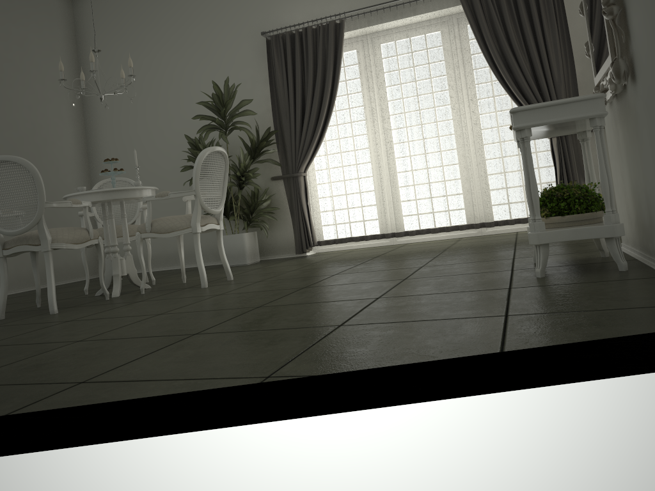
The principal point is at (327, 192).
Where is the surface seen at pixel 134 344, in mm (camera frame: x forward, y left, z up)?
(2197, 750, -595)

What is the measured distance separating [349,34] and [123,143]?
3.35 metres

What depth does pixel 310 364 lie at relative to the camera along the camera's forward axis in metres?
1.56

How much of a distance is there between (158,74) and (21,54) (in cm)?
161

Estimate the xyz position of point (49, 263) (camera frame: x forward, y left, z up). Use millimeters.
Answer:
(3730, 1836, -469)

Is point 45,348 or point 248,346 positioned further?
point 45,348

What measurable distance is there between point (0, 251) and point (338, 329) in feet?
9.34

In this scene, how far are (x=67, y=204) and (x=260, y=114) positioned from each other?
10.9ft

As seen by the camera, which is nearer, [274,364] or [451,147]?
[274,364]

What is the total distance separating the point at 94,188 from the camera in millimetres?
5491

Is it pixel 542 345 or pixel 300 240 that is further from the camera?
pixel 300 240

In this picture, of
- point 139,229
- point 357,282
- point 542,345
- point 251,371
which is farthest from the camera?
point 139,229

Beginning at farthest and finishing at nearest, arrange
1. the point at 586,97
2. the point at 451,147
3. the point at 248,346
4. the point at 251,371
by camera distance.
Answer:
the point at 451,147, the point at 586,97, the point at 248,346, the point at 251,371

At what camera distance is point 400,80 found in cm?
625

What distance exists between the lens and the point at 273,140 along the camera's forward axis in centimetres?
679

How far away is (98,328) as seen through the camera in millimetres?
2750

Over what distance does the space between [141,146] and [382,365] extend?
21.5ft

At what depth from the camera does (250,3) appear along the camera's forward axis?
6.90 meters

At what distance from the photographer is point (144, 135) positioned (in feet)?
24.3

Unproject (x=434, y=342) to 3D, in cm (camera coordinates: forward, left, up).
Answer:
(164, -31, -44)

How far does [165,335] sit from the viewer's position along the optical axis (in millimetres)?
2326

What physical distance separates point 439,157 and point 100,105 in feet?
15.2

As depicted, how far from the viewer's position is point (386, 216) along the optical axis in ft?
20.5
